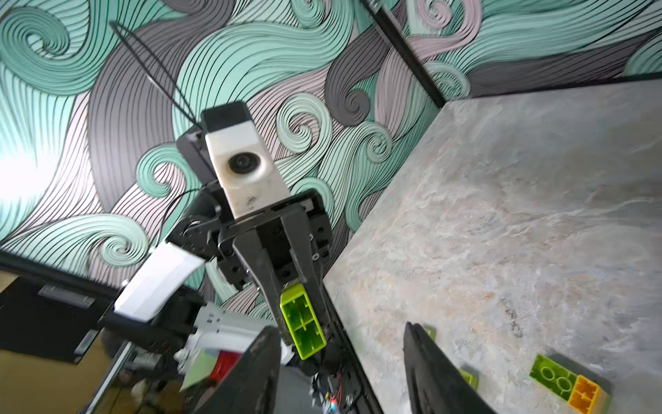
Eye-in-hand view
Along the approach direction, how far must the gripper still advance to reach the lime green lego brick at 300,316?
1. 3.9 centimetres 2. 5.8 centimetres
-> 1
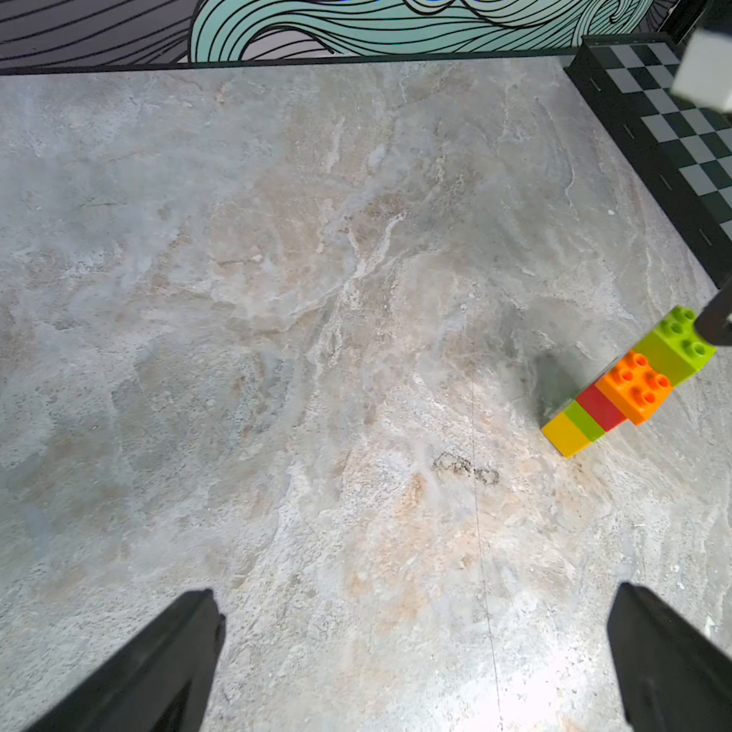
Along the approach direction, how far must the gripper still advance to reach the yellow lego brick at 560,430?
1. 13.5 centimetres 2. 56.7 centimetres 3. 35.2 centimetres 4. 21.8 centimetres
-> 4
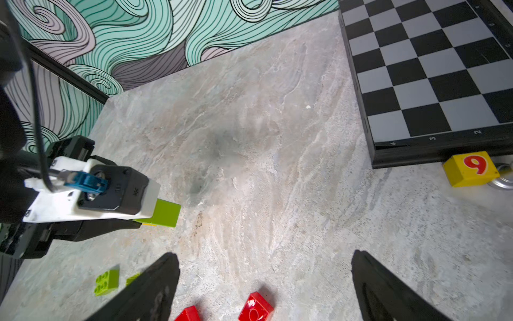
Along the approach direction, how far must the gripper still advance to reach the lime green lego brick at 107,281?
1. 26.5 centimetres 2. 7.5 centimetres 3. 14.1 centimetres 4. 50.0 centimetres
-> 3
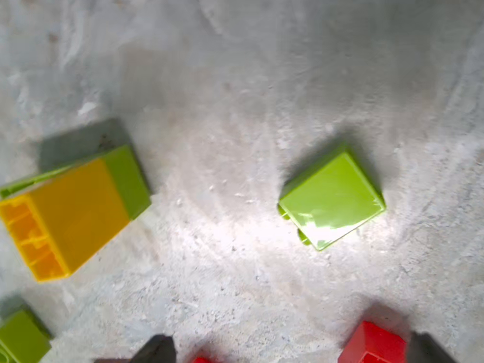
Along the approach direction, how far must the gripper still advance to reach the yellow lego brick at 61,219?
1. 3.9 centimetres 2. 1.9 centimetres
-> 1
